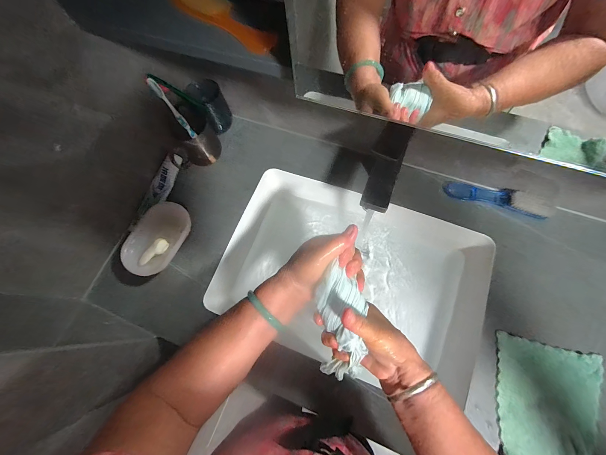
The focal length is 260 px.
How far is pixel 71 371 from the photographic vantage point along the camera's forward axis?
13.13 inches

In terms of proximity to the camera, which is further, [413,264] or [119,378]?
[413,264]

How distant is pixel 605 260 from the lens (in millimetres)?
470

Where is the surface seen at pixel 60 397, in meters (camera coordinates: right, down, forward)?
(-0.305, 0.214, 0.330)

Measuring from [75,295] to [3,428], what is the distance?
273 millimetres

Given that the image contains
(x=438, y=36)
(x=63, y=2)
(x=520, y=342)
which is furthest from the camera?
(x=438, y=36)

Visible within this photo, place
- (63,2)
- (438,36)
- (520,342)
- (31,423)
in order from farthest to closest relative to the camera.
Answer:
(438,36), (520,342), (63,2), (31,423)

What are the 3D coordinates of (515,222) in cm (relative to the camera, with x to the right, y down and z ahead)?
(41.3, -1.0, 50.8)

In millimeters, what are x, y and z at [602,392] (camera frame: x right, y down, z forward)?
(476, 262, 415)

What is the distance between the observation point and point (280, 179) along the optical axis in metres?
0.624

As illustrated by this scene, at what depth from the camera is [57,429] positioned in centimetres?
33.8

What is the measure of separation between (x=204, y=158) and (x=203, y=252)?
0.216 metres

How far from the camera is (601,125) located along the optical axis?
1471 millimetres

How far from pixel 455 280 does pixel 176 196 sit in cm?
65.0

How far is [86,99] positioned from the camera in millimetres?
465

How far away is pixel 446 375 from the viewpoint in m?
0.475

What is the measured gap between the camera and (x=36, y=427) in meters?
0.311

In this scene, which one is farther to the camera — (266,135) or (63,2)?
(266,135)

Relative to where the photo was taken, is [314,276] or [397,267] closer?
[314,276]

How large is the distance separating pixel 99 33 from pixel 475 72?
0.725m

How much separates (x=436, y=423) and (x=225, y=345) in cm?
26.4

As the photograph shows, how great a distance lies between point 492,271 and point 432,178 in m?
0.215

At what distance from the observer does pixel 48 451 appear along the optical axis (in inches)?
13.11
